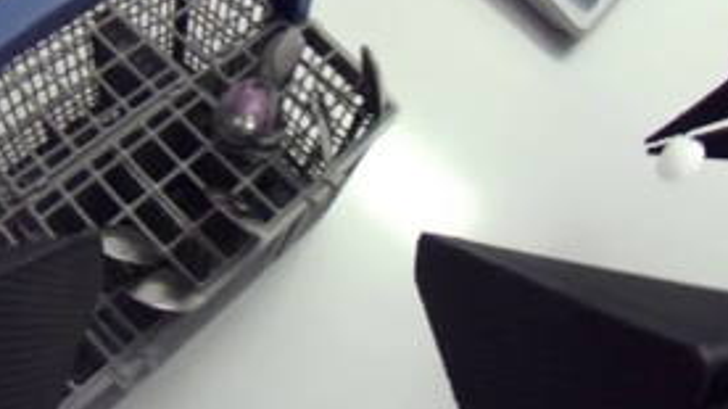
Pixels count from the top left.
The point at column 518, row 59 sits 48 cm from the camera.
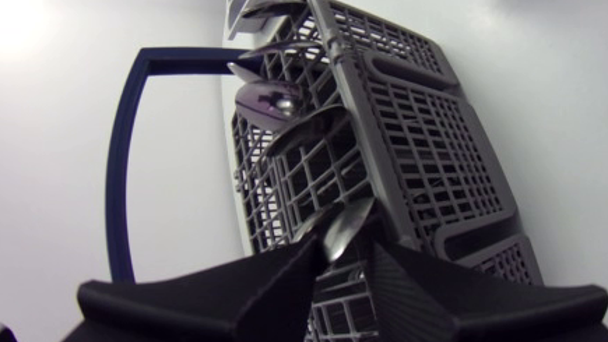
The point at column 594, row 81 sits 12 cm from the camera.
